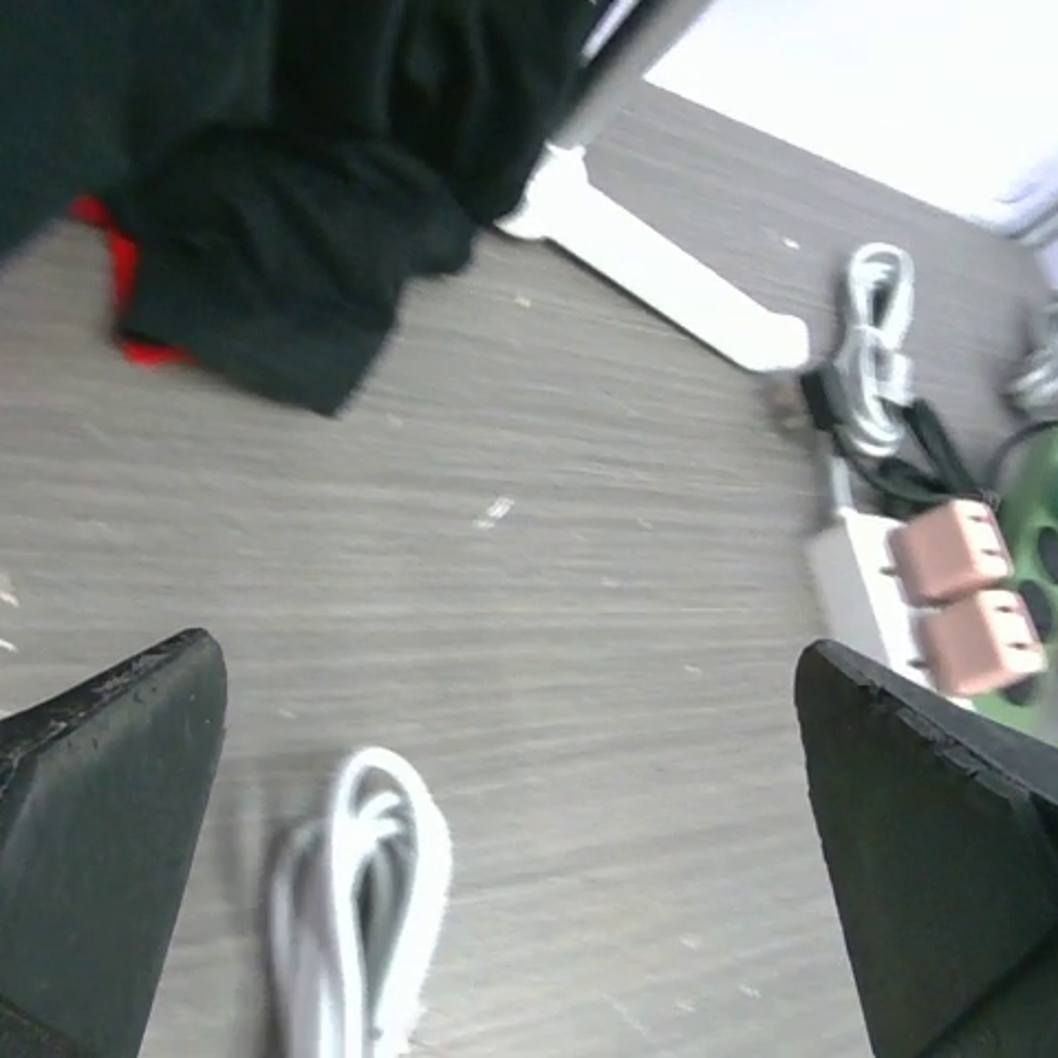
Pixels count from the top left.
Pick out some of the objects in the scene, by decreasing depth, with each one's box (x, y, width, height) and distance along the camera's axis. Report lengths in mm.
white coiled cable: [831, 242, 84, 216], 562 mm
white power strip: [807, 511, 123, 177], 473 mm
pink cube block: [890, 500, 124, 104], 455 mm
pink cube block: [919, 591, 128, 106], 439 mm
red cloth: [71, 198, 119, 168], 343 mm
white coiled cable: [269, 747, 183, 311], 297 mm

